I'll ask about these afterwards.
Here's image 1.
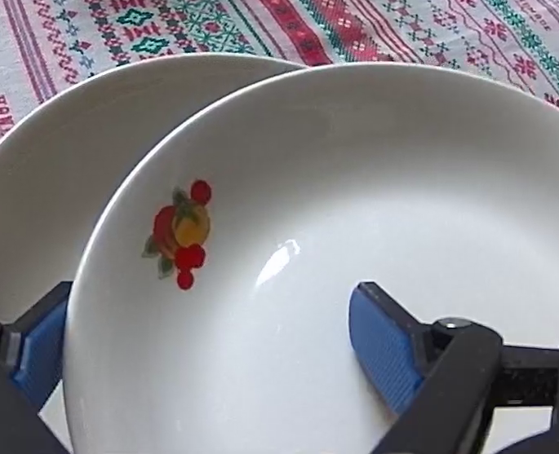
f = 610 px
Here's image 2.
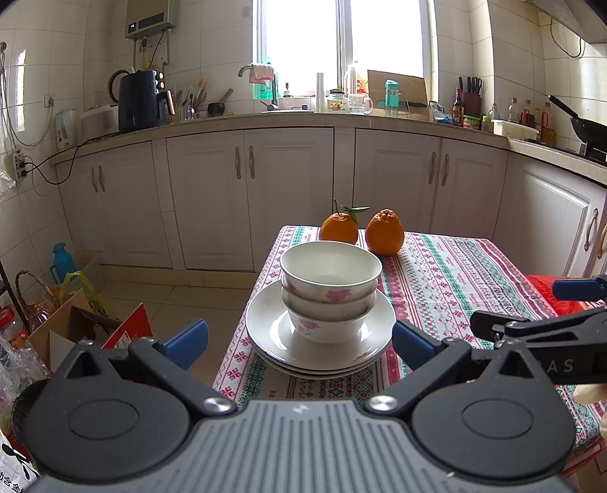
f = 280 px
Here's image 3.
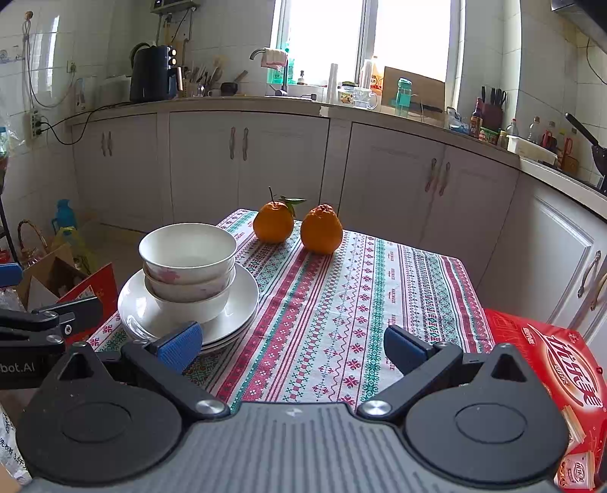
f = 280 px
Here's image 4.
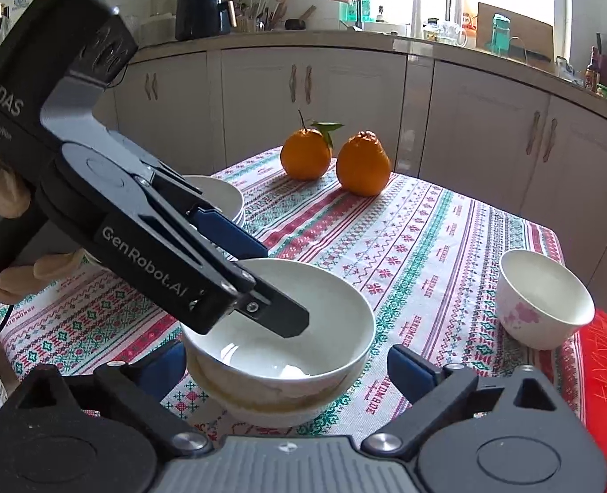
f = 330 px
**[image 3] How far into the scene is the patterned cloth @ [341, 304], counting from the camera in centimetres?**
42.9

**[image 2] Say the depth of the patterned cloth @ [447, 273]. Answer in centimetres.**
50.9

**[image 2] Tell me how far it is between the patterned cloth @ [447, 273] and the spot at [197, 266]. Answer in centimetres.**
123.1

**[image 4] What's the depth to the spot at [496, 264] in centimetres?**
36.1

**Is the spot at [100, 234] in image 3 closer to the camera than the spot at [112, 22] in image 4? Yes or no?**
No

